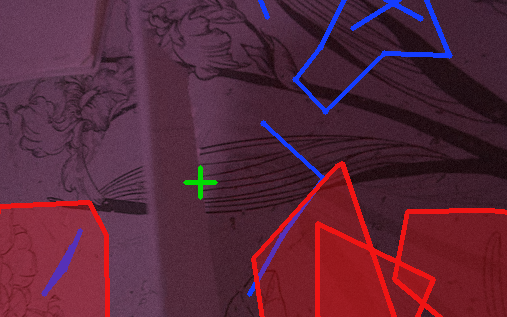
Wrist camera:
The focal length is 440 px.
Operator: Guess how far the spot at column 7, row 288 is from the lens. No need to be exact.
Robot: 25 cm
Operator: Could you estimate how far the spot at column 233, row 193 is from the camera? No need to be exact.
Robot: 22 cm
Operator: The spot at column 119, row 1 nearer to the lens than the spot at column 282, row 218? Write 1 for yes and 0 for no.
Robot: 0
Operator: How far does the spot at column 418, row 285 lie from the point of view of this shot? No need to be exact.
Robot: 18 cm
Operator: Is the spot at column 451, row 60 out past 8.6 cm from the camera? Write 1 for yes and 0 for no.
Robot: 1
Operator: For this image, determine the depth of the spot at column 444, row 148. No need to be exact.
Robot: 20 cm
